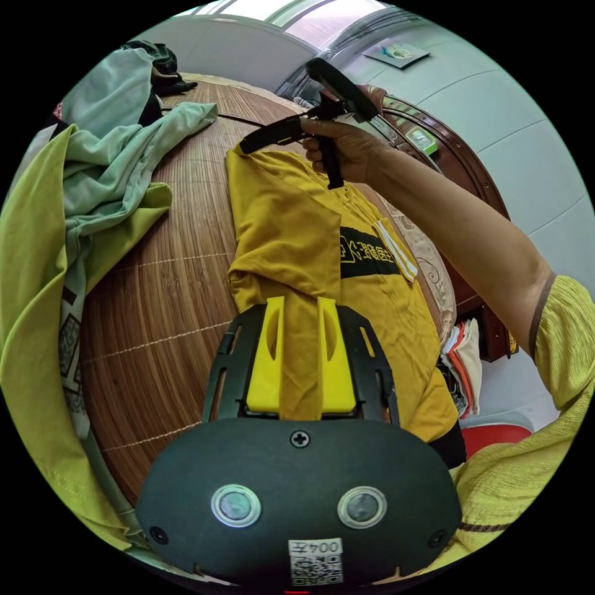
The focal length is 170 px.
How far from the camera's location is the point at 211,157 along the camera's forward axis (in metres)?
0.177

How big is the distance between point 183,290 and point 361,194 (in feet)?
1.739

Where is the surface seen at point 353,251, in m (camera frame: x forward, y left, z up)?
(0.286, -0.091, 0.090)

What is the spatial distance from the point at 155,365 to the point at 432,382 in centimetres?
53.6

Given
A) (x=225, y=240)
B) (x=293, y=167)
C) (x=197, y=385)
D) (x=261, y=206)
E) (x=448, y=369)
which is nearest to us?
(x=197, y=385)

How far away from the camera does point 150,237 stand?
0.369 feet

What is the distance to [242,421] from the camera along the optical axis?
0.049 m

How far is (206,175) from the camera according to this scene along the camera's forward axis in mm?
165

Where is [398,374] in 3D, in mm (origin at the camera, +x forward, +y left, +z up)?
(243, -157, -114)

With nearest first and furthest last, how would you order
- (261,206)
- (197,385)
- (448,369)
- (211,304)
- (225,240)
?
(197,385) → (211,304) → (225,240) → (261,206) → (448,369)

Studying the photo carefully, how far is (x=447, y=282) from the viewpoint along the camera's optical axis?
586 millimetres

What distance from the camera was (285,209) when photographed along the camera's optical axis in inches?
8.44

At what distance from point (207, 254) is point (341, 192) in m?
0.370

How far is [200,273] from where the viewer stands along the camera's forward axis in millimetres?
133

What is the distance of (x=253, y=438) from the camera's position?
1.77 inches

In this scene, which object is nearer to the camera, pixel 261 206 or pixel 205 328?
pixel 205 328

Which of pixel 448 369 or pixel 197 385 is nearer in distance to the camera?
pixel 197 385

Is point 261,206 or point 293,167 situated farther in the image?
point 293,167

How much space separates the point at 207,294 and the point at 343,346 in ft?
0.367

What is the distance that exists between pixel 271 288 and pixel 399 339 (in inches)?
9.75

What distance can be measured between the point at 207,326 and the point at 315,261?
0.144 m

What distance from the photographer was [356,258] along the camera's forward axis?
11.18 inches

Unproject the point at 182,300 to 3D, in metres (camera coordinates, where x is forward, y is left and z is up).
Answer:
(0.117, 0.092, 0.002)
